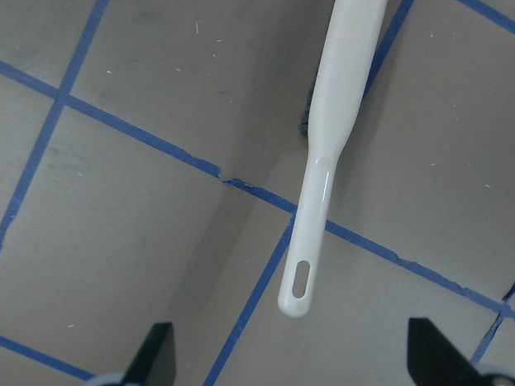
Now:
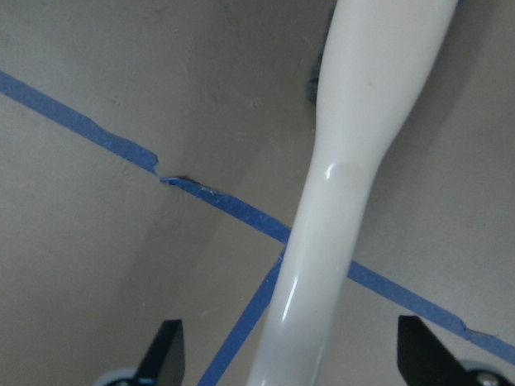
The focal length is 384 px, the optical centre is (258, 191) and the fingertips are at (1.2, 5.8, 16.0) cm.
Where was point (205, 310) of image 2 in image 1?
[247, 258]
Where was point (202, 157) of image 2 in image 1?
[245, 167]
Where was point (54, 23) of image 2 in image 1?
[166, 100]
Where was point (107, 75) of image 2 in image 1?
[194, 127]
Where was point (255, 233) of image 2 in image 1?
[275, 209]
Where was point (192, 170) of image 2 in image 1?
[240, 175]
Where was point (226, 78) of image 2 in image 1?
[257, 124]
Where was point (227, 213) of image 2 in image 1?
[260, 198]
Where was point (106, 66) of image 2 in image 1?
[194, 122]
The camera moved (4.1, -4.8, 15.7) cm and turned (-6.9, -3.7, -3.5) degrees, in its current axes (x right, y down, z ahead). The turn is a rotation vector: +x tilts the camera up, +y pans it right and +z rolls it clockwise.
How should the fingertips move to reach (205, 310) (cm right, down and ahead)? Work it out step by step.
Same point in image 1: (247, 258)
Lens distortion: small
Corrected for the turn = (247, 258) rotated by (6.9, 3.7, 3.5) degrees = (269, 211)
Disparity in y = 211 - 310 = -99 px
Pixels from centre = 211 - 191 = 20 px
Depth = (focal length * move down - pixels from centre * move ahead) / disparity = (384 * (-4.8) - 20 * 15.7) / (-99) = (-1843.2 - 314) / (-99) = -2157.2 / (-99) = 21.8 cm
Right of the camera = (x - centre x) * depth / focal length = (205 - 258) * 21.8 / 384 = -3.0 cm
Down from the camera = (y - centre y) * depth / focal length = (310 - 191) * 21.8 / 384 = 6.8 cm
From the fingertips = (right, down, depth) - fingertips = (-3.0, 6.8, 21.8) - (1.2, 5.8, 16.0) = (-4.2, 1.0, 5.8) cm
Between the fingers? no
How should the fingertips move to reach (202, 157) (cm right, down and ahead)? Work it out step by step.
Same point in image 1: (245, 167)
Lens distortion: small
Corrected for the turn = (245, 167) rotated by (6.9, 3.7, 3.5) degrees = (273, 120)
Disparity in x = 273 - 202 = 71 px
Pixels from centre = 273 - 258 = 15 px
Depth = (focal length * move right - pixels from centre * move ahead) / disparity = (384 * 4.1 - 15 * 15.7) / 71 = (1574.4 - 235.5) / 71 = 1338.9 / 71 = 18.9 cm
Right of the camera = (x - centre x) * depth / focal length = (202 - 258) * 18.9 / 384 = -2.8 cm
Down from the camera = (y - centre y) * depth / focal length = (157 - 191) * 18.9 / 384 = -1.7 cm
From the fingertips = (right, down, depth) - fingertips = (-2.8, -1.7, 18.9) - (1.2, 5.8, 16.0) = (-4.0, -7.5, 2.9) cm
Between the fingers? no
